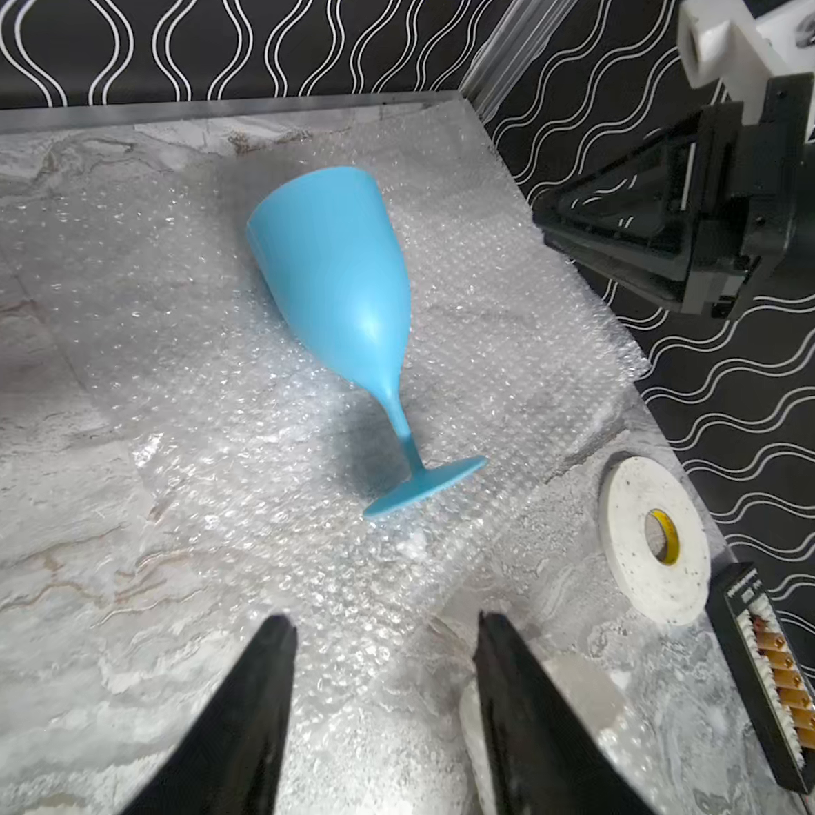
Going by the photo, to move the light blue goblet to where the tape roll is, would you go right or left?
Answer:
right
Moving the tape roll toward the light blue goblet: up or down, as seen in the picture?
Answer:
up
Is 0.3 m forward too far, in the sense that the gripper's fingertips would go past the light blue goblet?
Answer:
yes
With the camera as the reference point, is the tape roll farther or closer than the light blue goblet?
Answer:
farther
